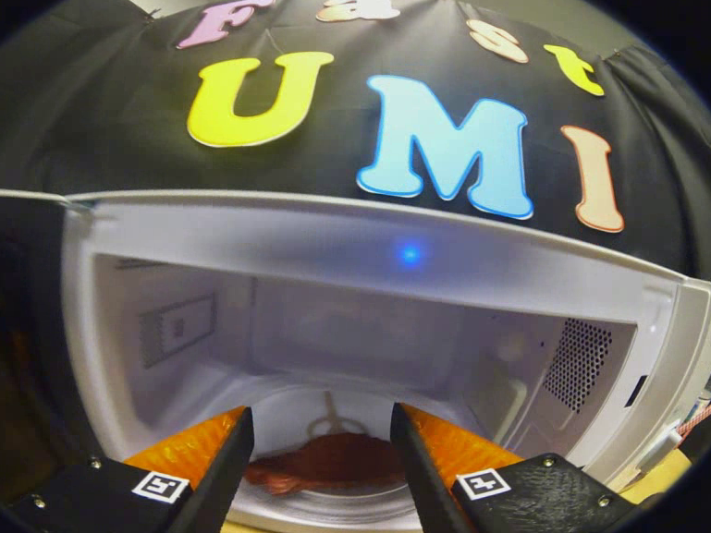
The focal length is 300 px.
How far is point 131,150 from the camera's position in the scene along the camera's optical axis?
507 millimetres

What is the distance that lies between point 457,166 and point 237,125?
0.425m

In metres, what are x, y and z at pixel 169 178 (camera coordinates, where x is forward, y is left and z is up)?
(0.507, 0.367, 0.215)

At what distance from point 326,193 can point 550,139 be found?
1.690 feet

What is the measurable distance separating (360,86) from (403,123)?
0.445ft

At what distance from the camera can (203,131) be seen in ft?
1.667

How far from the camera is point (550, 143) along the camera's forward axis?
50.7cm

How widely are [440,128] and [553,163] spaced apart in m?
0.259

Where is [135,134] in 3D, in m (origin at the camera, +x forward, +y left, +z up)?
(0.509, 0.500, 0.379)

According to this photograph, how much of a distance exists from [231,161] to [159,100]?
0.344 meters

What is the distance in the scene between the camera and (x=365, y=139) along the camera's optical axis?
503 millimetres

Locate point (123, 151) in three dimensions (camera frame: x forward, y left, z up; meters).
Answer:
(0.506, 0.526, 0.329)

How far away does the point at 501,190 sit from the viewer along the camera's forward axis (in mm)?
498

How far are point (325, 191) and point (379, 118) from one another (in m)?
0.197

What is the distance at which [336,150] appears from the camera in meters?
0.503

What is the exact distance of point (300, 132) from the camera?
0.506m

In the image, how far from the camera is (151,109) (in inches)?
20.24

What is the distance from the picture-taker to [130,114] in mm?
511
